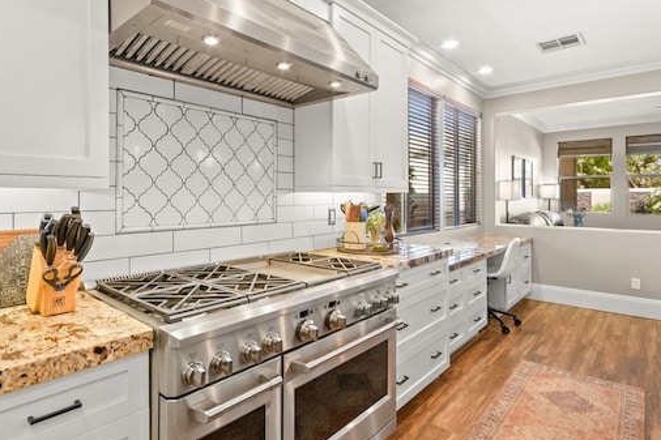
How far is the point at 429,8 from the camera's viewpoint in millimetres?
3080

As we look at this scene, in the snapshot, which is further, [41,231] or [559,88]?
[559,88]

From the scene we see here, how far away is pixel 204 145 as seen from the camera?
6.50 feet

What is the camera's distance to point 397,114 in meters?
2.82

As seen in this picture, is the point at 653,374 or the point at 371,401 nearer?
the point at 371,401

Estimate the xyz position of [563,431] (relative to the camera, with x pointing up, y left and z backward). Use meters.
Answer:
(-1.21, -1.33, -2.43)

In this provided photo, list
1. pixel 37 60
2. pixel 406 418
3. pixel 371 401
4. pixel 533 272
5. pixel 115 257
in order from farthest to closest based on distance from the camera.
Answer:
1. pixel 533 272
2. pixel 406 418
3. pixel 371 401
4. pixel 115 257
5. pixel 37 60

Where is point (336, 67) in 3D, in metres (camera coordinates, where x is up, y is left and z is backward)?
(0.71, -0.02, -1.81)

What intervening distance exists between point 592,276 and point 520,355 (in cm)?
220

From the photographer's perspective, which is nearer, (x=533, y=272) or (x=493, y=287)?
(x=493, y=287)

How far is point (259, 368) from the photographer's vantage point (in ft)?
4.50

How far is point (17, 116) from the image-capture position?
111cm

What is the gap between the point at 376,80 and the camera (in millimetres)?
2090

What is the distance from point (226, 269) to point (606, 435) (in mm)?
2325

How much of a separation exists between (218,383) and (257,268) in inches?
33.9

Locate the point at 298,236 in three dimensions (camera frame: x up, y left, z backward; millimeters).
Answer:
(-107, 213, -2565)

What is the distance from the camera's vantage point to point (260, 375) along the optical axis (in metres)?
1.38

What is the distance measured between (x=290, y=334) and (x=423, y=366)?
4.75ft

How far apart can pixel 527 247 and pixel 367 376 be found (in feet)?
13.0

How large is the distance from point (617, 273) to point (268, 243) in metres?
4.48

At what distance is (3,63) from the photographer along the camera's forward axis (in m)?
1.09

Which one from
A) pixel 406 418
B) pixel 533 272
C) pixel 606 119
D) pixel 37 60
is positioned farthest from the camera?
pixel 606 119

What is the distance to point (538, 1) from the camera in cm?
301
